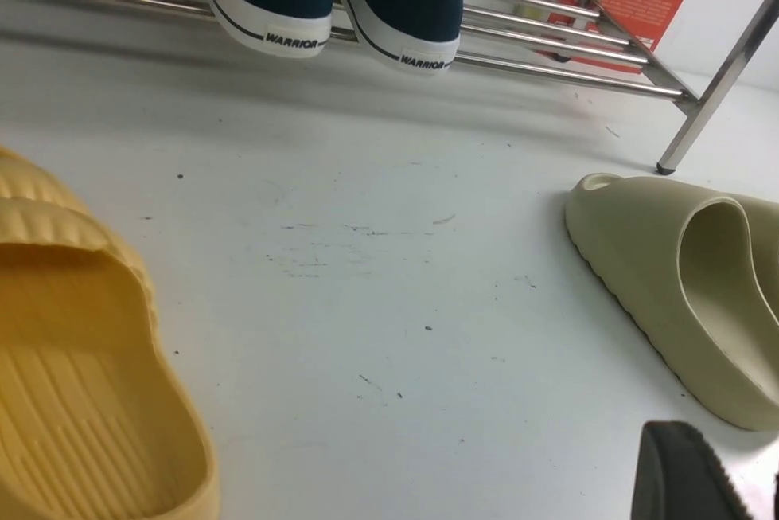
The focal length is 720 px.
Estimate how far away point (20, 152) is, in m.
0.399
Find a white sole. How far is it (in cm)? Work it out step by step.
Position in the image: (286, 37)
Edge pixels: (219, 22), (327, 38)
Apparent size = √((327 - 219)² + (38 - 22)²) = 109 px
Actual size ≈ 6.4 cm
Distance from the camera = focal length × actual size / apparent size = 720 × 6.4 / 109 = 42.3 cm
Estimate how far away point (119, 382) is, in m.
0.301
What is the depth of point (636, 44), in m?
0.726
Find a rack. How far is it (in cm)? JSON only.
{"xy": [573, 42], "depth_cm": 73.9}
